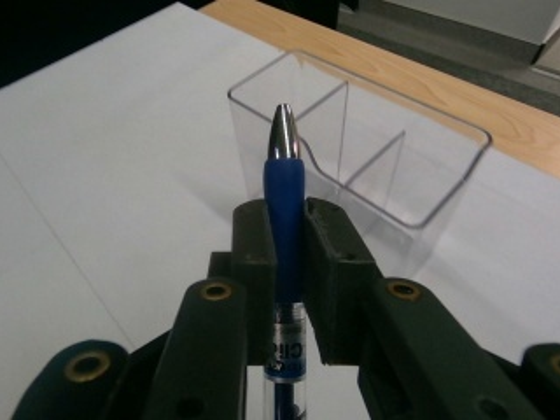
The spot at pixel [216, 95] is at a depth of 15.1 inches.
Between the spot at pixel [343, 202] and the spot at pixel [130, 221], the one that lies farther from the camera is the spot at pixel [130, 221].
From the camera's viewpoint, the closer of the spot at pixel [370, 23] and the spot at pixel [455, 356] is the spot at pixel [455, 356].
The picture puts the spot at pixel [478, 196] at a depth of 11.4 inches.
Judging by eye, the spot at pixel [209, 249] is 10.7 inches from the camera.
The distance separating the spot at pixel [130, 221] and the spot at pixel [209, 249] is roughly 2.8 inches.
